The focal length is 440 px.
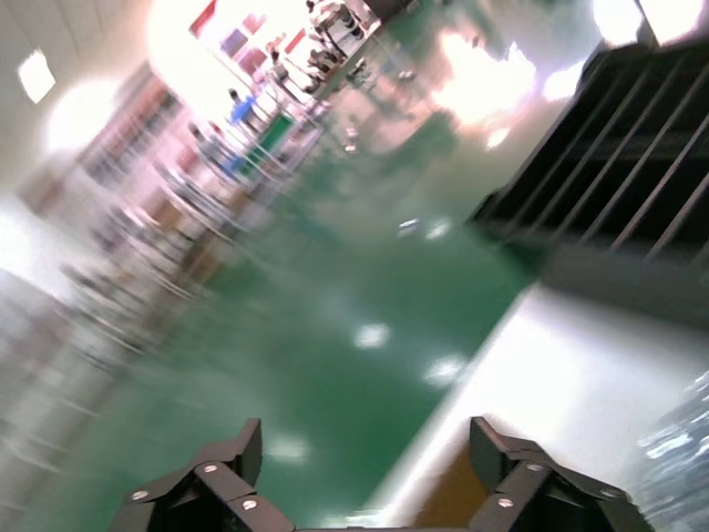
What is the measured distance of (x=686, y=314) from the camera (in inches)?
15.91

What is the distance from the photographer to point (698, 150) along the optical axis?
433 millimetres

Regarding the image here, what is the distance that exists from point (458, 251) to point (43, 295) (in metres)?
5.865

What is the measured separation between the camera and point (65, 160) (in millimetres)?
5909

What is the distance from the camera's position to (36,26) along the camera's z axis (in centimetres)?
510.8

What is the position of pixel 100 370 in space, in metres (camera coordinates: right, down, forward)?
(-3.476, 1.476, 5.959)

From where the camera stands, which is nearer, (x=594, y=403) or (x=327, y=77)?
(x=594, y=403)

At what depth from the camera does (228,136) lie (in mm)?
6502

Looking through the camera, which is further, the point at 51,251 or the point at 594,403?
the point at 51,251

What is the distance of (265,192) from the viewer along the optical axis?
6.660 metres

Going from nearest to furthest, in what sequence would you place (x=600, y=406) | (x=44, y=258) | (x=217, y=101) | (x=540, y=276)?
(x=600, y=406) → (x=540, y=276) → (x=44, y=258) → (x=217, y=101)

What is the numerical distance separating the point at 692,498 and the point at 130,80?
7.224 m

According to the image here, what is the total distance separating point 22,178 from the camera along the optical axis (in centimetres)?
572.0

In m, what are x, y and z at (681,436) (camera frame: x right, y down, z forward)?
(0.296, 0.154, 0.385)

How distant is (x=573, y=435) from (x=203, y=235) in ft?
21.237

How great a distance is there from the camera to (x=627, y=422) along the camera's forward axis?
437mm

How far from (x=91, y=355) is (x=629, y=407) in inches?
270.08

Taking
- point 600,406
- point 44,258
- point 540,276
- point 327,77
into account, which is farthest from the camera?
point 44,258

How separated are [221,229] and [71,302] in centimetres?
225.7

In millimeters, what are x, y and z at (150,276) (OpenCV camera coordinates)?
(-2908, 181, 6249)

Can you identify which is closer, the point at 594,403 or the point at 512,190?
the point at 594,403

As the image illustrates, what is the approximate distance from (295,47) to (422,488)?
7192 millimetres

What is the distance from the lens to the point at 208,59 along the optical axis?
6405 millimetres
